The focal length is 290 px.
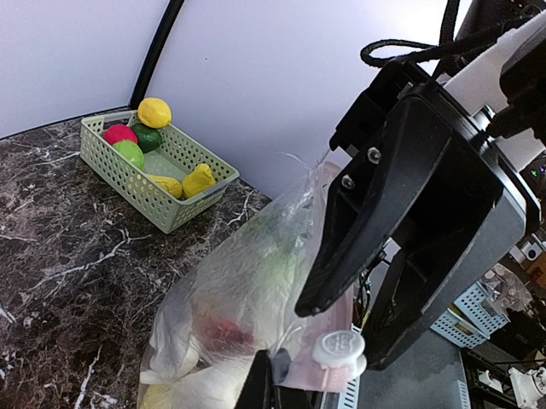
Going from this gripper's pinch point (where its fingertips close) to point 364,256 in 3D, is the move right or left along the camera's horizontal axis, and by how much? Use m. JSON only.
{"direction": "right", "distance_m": 0.025}

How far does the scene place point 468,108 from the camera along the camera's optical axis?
0.099 meters

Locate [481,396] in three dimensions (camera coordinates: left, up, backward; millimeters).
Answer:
(-565, -500, -503)

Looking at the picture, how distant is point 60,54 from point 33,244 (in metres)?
0.438

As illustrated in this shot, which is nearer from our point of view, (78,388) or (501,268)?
(78,388)

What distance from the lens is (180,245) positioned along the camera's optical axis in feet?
1.601

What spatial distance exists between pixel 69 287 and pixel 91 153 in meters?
0.283

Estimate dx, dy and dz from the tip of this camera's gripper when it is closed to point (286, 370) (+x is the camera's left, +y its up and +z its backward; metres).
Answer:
(-0.003, 0.007, 0.018)

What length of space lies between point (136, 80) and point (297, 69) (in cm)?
49.9

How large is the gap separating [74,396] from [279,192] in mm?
714

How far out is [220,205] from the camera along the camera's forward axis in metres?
0.642

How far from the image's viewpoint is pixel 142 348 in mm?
314

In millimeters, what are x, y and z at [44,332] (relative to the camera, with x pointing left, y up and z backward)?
(261, -150, -254)

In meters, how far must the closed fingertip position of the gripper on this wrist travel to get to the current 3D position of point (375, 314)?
0.041

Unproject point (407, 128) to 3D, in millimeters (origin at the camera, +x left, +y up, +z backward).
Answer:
(-46, 25, -85)

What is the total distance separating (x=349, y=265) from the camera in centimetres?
7.7

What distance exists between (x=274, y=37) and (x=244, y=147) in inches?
12.58

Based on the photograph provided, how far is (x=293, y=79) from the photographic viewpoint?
707mm

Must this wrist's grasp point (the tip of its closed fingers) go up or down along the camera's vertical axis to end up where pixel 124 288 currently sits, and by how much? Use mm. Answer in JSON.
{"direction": "down", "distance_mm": 62}

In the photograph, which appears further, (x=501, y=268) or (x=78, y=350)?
(x=501, y=268)

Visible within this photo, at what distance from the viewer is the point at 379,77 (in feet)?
0.357

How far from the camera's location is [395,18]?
0.564m

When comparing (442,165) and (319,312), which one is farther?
(442,165)

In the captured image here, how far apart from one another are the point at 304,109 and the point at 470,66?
2.198 ft

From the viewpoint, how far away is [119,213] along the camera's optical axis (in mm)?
469

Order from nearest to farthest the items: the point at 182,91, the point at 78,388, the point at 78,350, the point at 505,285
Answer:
the point at 78,388
the point at 78,350
the point at 505,285
the point at 182,91

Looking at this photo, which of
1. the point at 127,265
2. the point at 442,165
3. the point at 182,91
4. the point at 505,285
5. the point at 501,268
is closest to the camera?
the point at 442,165
